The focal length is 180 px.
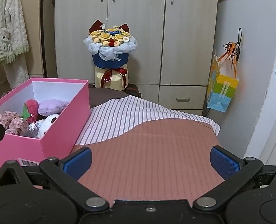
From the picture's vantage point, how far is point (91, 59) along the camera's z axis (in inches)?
45.58

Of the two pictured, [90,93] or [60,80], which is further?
[90,93]

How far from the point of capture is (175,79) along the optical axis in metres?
1.251

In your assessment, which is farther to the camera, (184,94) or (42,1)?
(184,94)

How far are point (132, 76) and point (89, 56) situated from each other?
32.0 centimetres

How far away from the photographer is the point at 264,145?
698mm

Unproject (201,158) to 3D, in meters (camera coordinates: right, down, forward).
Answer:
(0.149, 0.112, 0.417)

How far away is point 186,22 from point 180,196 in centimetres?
106.7

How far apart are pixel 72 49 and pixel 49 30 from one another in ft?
1.180

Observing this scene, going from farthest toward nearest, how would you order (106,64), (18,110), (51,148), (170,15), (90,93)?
(170,15) → (106,64) → (90,93) → (18,110) → (51,148)

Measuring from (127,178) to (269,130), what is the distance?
0.659 m

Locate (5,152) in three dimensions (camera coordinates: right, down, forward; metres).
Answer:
(-0.261, 0.081, 0.294)

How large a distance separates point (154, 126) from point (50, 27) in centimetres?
122.9

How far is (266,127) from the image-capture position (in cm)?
65.5

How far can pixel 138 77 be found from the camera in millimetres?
1237

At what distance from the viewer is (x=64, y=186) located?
0.065 metres

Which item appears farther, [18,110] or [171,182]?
[18,110]

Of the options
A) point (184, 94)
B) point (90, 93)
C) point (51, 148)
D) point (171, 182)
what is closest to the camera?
point (51, 148)

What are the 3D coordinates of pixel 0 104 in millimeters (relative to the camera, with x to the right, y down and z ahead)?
(-355, -15, 387)

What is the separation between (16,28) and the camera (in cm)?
97.9

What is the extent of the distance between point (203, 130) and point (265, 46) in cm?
44.6

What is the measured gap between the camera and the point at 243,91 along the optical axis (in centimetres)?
78.6

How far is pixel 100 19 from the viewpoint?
3.411 ft
